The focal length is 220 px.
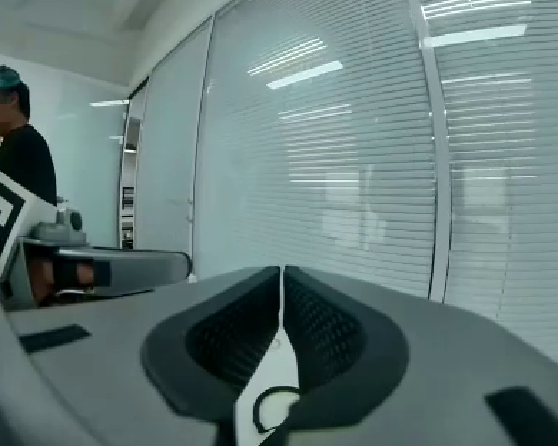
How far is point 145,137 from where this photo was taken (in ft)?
5.289

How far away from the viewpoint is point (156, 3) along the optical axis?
1.615 meters

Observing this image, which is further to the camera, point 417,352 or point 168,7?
point 168,7

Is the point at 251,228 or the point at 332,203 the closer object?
the point at 332,203

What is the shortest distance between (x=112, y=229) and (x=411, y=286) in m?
3.111

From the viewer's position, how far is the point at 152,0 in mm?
1555

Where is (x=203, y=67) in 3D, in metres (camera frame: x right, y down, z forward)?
(-0.449, -0.857, 0.988)

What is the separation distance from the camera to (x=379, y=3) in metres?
0.415

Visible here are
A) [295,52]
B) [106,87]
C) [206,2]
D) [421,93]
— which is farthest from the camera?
[106,87]

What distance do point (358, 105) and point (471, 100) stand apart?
311mm

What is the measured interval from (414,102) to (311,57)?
39.7cm

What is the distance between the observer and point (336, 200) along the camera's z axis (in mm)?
634

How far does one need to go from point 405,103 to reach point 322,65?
31.6 centimetres

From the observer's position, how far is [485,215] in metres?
0.394

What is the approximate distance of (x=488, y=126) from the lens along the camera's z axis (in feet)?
1.145

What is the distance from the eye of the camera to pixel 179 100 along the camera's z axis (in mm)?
1195

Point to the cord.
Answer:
(256, 410)

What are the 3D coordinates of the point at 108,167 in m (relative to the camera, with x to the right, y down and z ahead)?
(-2.156, -0.570, 2.273)
